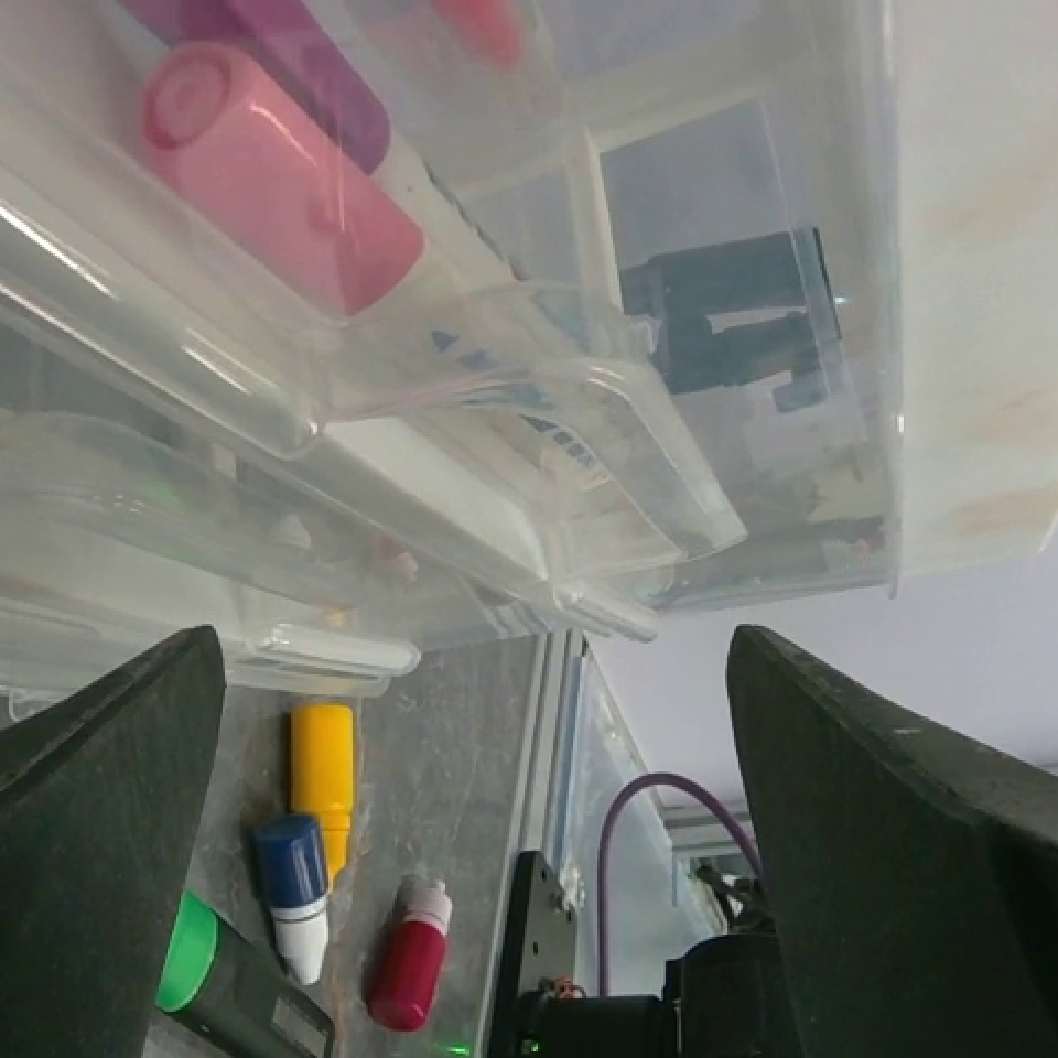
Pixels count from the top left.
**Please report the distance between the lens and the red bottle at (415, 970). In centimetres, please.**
Maybe 34 centimetres.

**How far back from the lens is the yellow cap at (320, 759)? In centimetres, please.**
Close to 32 centimetres.

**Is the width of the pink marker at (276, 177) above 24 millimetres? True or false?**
False

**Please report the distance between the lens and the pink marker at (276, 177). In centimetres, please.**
It's roughly 8 centimetres from the lens.

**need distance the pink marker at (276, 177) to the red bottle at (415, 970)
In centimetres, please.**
approx 32 centimetres

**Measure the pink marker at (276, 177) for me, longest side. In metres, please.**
Looks like 0.03 metres.

